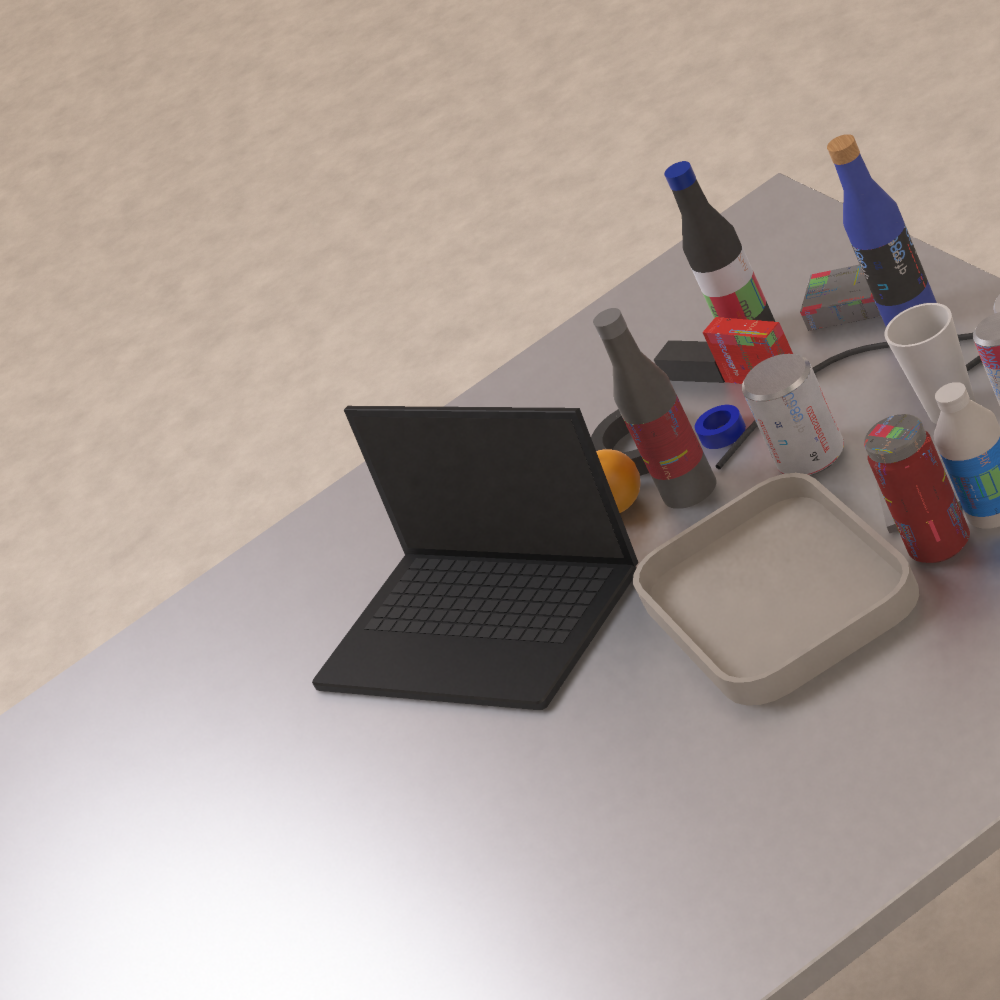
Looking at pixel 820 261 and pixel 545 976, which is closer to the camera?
pixel 545 976

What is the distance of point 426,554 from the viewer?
10.590 feet

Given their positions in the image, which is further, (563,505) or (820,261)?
(820,261)

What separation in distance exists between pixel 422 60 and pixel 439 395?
1.251 metres

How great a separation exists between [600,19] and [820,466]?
2.872 meters

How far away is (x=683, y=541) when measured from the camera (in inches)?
119.46

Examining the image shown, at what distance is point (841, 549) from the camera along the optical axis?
2.952m

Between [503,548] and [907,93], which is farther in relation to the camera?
[907,93]

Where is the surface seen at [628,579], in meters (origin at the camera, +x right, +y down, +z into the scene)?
(0.131, 0.081, 3.051)

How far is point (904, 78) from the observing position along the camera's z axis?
5129 mm

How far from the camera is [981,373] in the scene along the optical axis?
10.141ft

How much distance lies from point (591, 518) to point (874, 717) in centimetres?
43.6

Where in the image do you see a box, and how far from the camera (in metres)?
(743,345), 3.208 metres

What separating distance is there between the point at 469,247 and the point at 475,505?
7.233 ft

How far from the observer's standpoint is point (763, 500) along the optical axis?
305.0cm

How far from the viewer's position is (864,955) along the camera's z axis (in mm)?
3546

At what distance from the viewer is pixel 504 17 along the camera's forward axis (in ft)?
19.604

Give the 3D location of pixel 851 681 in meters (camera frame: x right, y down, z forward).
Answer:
(0.327, 0.169, 2.794)
